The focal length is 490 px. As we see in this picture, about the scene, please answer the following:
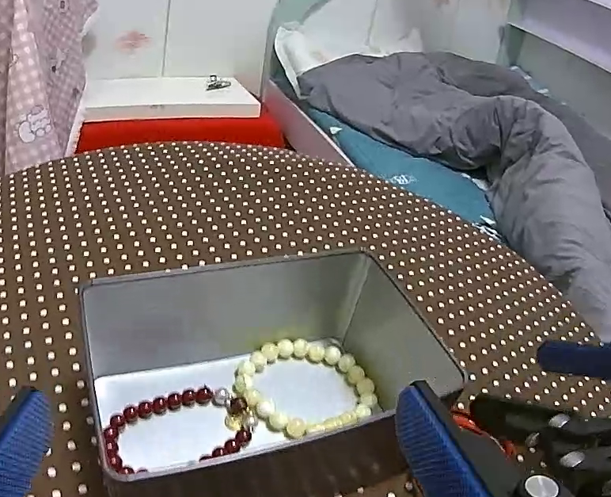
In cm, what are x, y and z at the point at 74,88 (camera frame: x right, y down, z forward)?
(-63.0, -45.7, 121.1)

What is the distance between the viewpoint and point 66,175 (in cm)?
37.2

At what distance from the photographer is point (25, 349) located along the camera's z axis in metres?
0.23

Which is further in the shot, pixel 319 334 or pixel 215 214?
pixel 215 214

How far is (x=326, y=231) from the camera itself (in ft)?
1.23

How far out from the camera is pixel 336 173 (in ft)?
1.49

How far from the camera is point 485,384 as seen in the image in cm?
27.7

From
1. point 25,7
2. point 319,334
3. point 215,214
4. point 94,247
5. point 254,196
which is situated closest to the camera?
point 319,334

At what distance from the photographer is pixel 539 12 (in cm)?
180.8

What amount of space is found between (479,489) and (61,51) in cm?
135.4

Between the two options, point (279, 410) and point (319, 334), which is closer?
point (279, 410)

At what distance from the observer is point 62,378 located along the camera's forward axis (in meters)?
0.22

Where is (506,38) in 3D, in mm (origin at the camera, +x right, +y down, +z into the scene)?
(966, -961, 2004)

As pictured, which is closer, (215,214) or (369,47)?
(215,214)

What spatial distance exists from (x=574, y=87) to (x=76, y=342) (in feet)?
6.75

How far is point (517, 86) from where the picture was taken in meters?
1.54

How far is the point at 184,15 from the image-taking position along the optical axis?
1.49m

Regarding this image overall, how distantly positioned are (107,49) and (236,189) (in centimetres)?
135.4

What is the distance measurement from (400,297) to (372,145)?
109.7 cm

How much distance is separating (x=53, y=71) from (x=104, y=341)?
3.786 feet

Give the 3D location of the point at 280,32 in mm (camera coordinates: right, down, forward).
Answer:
(-67, -757, 1606)

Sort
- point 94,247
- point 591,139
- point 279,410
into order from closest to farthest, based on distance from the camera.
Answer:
point 279,410, point 94,247, point 591,139

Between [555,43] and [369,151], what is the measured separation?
117.3cm
